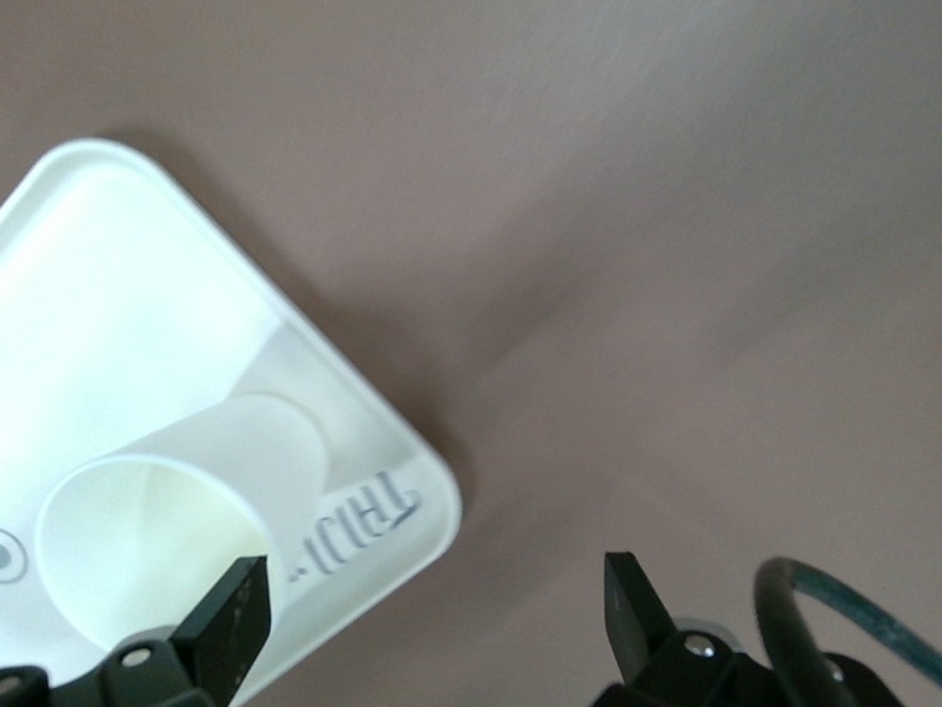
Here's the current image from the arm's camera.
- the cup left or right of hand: left
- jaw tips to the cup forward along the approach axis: 3.4 cm
